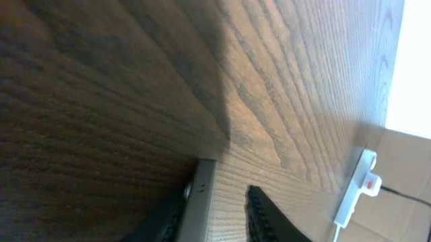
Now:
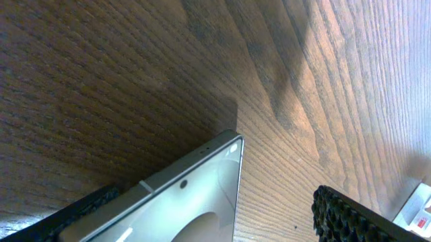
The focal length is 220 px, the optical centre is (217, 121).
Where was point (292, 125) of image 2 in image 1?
[247, 139]
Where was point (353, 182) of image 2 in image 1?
[314, 170]
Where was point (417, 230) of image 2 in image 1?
[367, 192]
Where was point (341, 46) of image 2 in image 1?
[287, 39]
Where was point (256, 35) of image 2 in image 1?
[180, 42]
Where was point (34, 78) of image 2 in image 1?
out of view
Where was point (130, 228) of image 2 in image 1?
out of view
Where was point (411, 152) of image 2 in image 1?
[356, 126]
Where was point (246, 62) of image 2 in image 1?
[173, 81]
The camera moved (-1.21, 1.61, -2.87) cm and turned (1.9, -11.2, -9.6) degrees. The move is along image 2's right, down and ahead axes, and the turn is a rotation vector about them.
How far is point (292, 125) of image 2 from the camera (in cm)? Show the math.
In image 1: (247, 139)
Lens distortion: small
With the camera's turn undone = (247, 139) rotated by (-1.9, 11.2, 9.6) degrees = (288, 156)
Parallax in y = 156 - 125 = 31 px
Pixels from centre = 156 - 121 = 35 px
Depth = (focal length * move down - pixels from centre * move ahead) / parallax = (220 * 1.61 - 35 * (-2.87)) / 31 = (354.2 - (-100.45)) / 31 = 454.65 / 31 = 14.7 cm
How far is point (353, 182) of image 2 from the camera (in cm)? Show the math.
In image 1: (314, 170)
Lens distortion: small
With the camera's turn undone = (314, 170) rotated by (-1.9, 11.2, 9.6) degrees = (360, 205)
Parallax in y = 205 - 182 = 23 px
Pixels from centre = 205 - 121 = 84 px
Depth = (focal length * move down - pixels from centre * move ahead) / parallax = (220 * 1.61 - 84 * (-2.87)) / 23 = (354.2 - (-241.08)) / 23 = 595.28 / 23 = 25.9 cm
